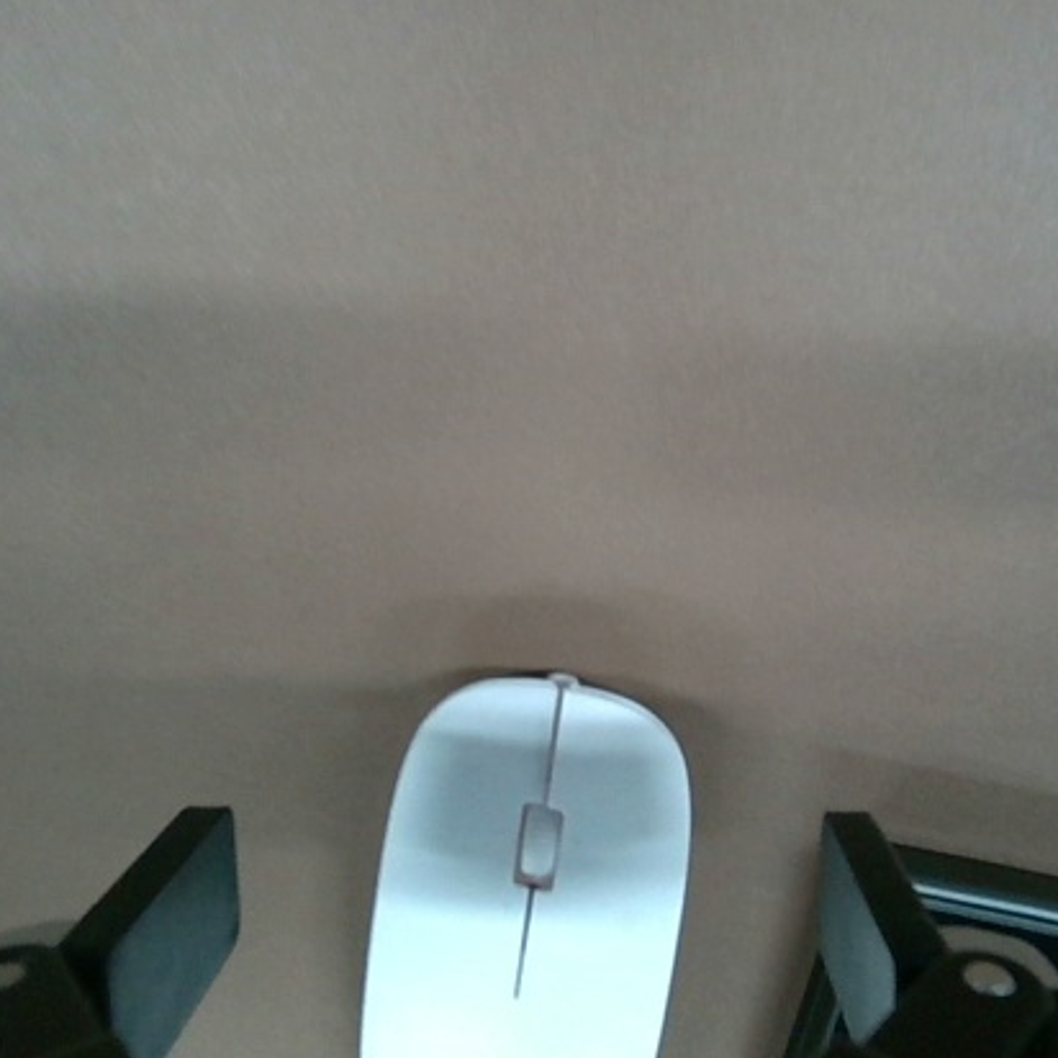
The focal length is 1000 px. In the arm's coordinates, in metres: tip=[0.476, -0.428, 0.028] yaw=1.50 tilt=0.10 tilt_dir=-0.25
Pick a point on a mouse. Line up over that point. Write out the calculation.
Mouse: pixel (527, 907)
Where the gripper would land: (534, 827)
Offset right in the picture ≈ -0.001 m
Offset up in the picture ≈ -0.015 m
Picture right, in the arm's axes = (cos(yaw), sin(yaw)) = (cos(1.50), sin(1.50)) = (0.071, 0.997)
Picture up, in the arm's axes = (-sin(yaw), cos(yaw)) = (-0.997, 0.071)
Move = offset right × picture right + offset up × picture up = -0.001 × (0.071, 0.997) + (-0.015) × (-0.997, 0.071) = (0.015, -0.002) m
Target = tip + move = (0.476, -0.428) + (0.015, -0.002) = (0.491, -0.430) m
Distance to move = √(0.015² + (-0.002)²) = 0.015 m
Lined up before moving (within 0.02 m)? 0.015 < 0.02, so yes
